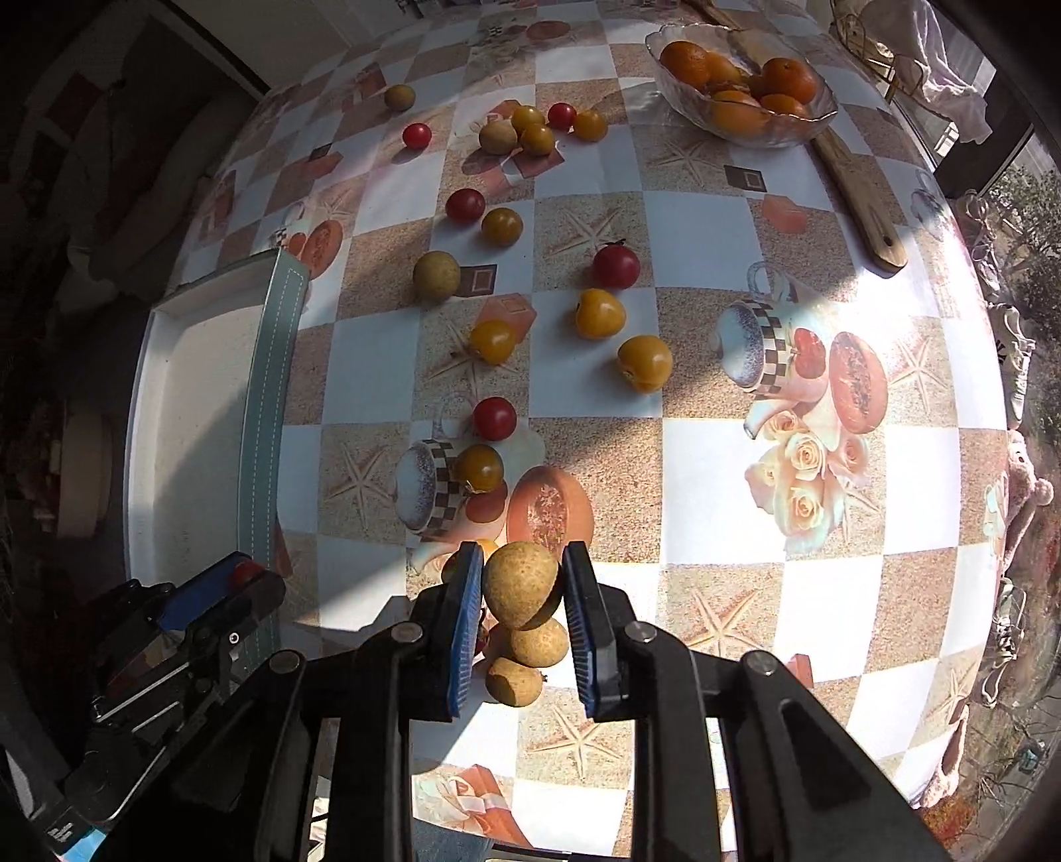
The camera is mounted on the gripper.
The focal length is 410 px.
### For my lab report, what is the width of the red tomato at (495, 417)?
0.020 metres

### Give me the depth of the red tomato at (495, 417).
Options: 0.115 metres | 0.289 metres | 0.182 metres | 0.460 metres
0.182 metres

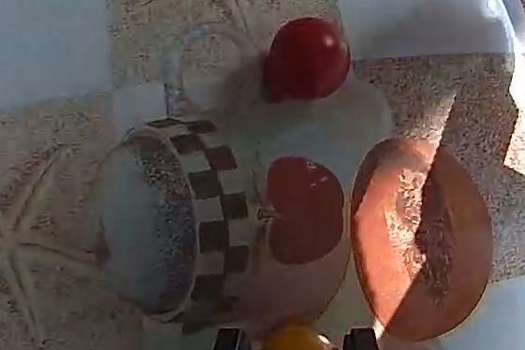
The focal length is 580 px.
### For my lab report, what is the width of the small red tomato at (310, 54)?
0.021 metres

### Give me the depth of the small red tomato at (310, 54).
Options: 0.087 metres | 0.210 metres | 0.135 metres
0.135 metres

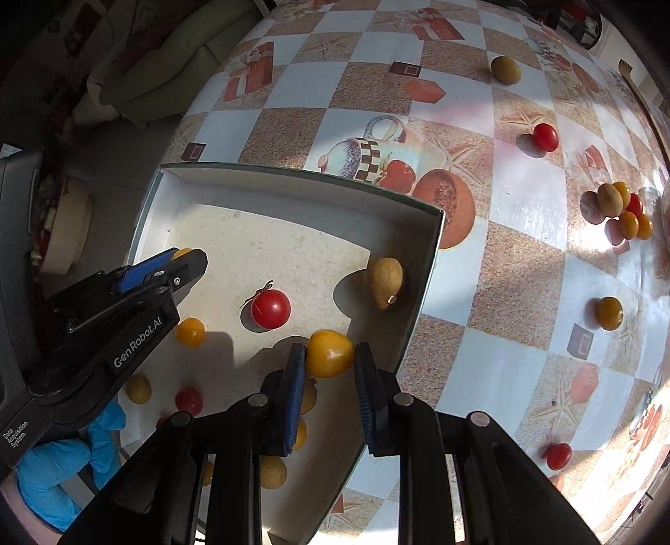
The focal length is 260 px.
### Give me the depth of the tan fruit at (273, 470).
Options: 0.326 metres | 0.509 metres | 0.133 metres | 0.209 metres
0.133 metres

